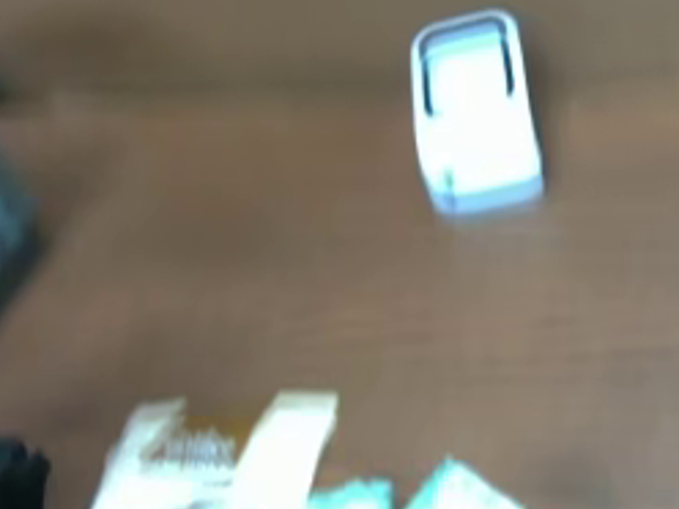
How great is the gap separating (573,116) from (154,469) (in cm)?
40.5

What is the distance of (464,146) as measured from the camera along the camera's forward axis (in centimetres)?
65.0

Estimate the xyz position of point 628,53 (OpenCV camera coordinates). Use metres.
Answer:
(0.237, -0.165, 0.693)

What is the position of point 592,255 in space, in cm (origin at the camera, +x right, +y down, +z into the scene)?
(17.6, 0.2, 60.2)

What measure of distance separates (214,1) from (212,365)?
0.370 meters

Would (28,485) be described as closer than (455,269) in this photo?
Yes

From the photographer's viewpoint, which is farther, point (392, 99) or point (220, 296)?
point (392, 99)

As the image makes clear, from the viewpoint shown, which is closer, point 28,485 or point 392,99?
point 28,485

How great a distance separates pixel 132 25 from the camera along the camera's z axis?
94.5 centimetres

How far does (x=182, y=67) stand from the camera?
964 millimetres

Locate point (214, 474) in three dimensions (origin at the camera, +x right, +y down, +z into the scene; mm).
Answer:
(-71, 133, 583)

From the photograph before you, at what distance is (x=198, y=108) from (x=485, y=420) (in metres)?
0.528

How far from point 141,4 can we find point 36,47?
194 mm

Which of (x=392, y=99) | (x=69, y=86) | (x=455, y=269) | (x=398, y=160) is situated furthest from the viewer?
(x=69, y=86)

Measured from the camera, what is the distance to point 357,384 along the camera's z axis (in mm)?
615

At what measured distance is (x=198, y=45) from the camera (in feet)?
3.029

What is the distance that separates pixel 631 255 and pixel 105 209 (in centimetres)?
51.0

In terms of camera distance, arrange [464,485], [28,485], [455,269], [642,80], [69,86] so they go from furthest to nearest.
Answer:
[69,86] → [642,80] → [455,269] → [464,485] → [28,485]

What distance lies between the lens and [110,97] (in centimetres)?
104.0

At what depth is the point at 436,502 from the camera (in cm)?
40.3

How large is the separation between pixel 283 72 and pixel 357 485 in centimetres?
47.3

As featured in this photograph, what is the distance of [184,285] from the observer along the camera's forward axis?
0.761 metres

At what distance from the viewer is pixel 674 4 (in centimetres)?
63.7
